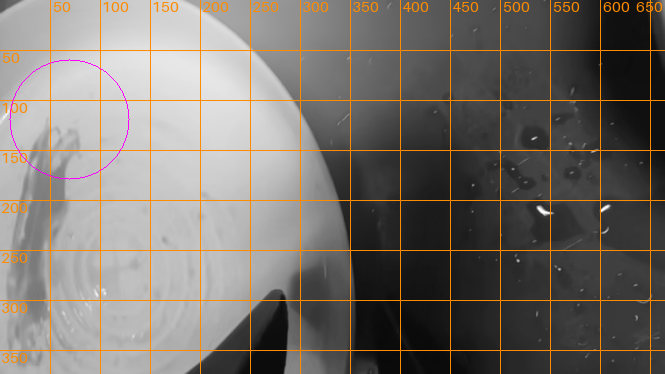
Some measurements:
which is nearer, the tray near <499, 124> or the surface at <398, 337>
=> the surface at <398, 337>
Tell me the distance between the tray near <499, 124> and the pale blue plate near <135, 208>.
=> 123 mm
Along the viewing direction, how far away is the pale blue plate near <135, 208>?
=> 121 mm
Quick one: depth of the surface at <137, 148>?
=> 121 mm
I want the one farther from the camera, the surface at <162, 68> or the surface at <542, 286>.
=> the surface at <162, 68>
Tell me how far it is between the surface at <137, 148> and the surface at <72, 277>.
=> 59 mm
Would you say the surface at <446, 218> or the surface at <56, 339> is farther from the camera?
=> the surface at <56, 339>
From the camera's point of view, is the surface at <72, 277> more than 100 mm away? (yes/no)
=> yes
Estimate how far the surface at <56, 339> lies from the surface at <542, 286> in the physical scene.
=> 174 mm
